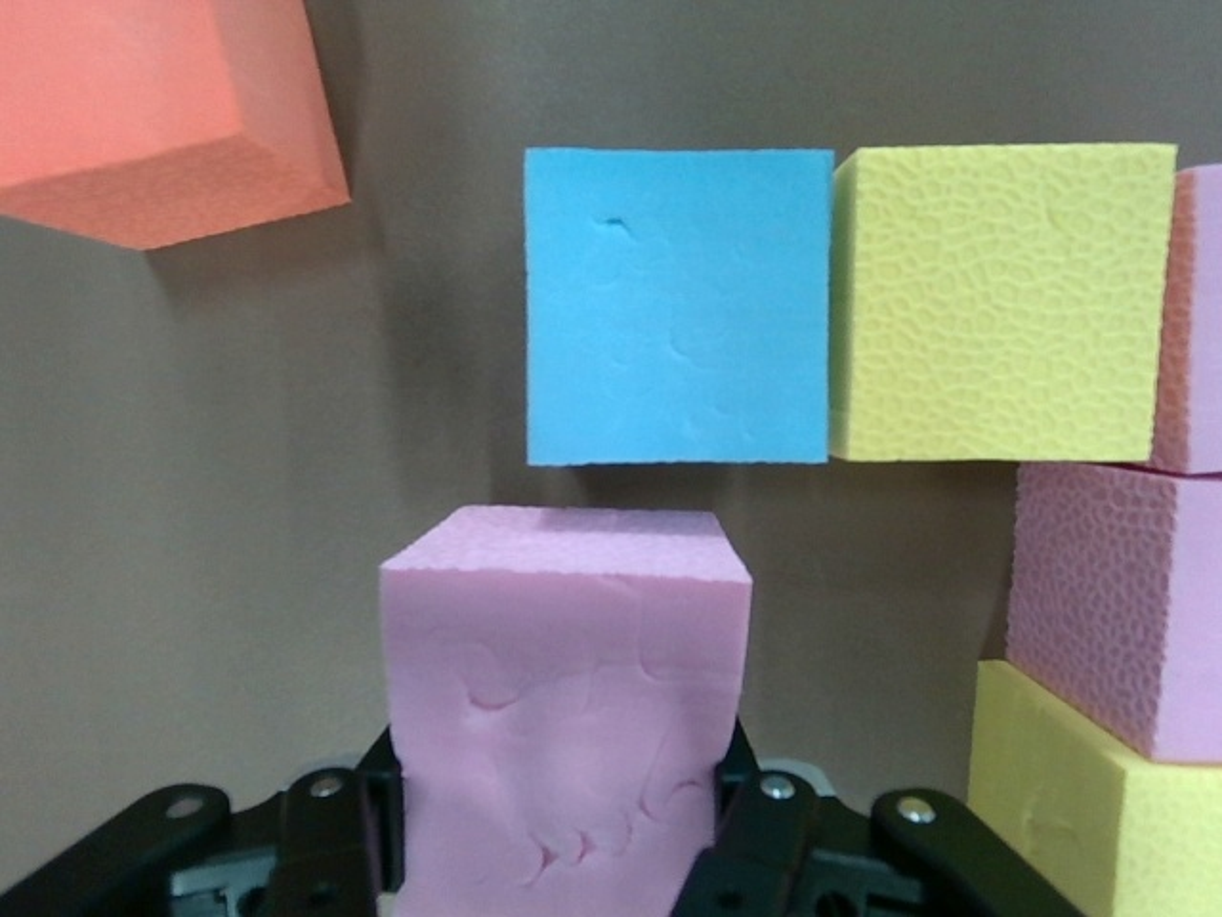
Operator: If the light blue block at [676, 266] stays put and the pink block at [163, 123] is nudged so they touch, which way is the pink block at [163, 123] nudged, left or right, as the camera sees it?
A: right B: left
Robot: A
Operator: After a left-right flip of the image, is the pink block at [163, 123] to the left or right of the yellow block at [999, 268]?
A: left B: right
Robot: B
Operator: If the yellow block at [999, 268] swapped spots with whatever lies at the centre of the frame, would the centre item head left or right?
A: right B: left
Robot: A
